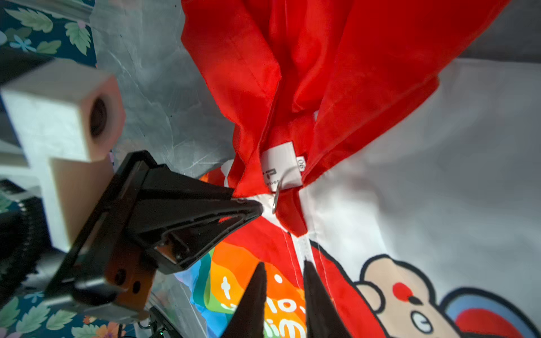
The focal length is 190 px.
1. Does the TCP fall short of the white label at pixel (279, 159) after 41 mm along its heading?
Yes.
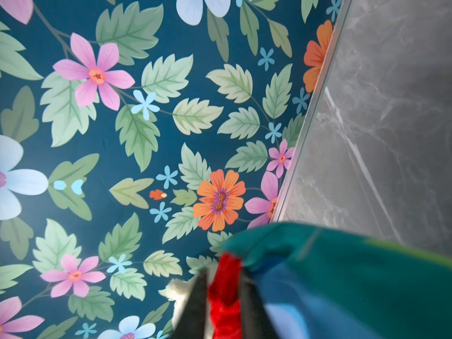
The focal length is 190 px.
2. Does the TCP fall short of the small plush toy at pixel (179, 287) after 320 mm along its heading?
No.
